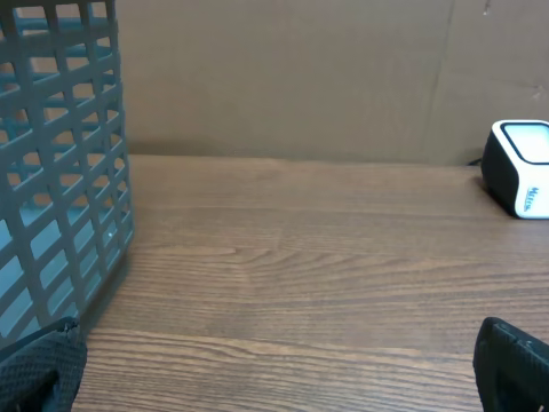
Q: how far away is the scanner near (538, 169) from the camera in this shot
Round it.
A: From where the picture was taken, the scanner near (538, 169) is about 44 cm away.
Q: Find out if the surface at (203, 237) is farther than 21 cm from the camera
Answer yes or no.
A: yes
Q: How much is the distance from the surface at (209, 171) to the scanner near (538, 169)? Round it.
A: The distance from the surface at (209, 171) to the scanner near (538, 169) is 44 cm.
